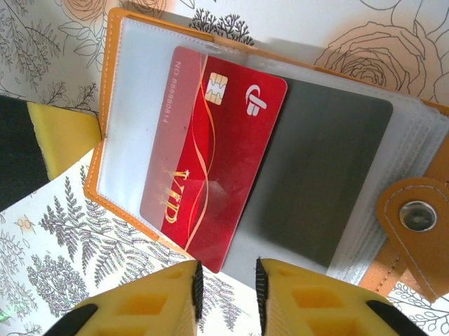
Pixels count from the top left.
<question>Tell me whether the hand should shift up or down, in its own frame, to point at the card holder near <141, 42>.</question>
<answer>up</answer>
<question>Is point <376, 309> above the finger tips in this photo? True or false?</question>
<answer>false</answer>
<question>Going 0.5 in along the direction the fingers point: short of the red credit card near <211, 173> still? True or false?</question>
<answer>true</answer>
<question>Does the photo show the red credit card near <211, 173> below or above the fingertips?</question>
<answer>above</answer>
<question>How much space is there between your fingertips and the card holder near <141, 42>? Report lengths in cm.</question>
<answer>~10.4 cm</answer>
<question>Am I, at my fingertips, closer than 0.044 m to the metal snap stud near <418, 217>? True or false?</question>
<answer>false</answer>
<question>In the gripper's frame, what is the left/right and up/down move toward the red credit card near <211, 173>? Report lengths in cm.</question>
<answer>0.7 cm to the left, then 2.2 cm up</answer>
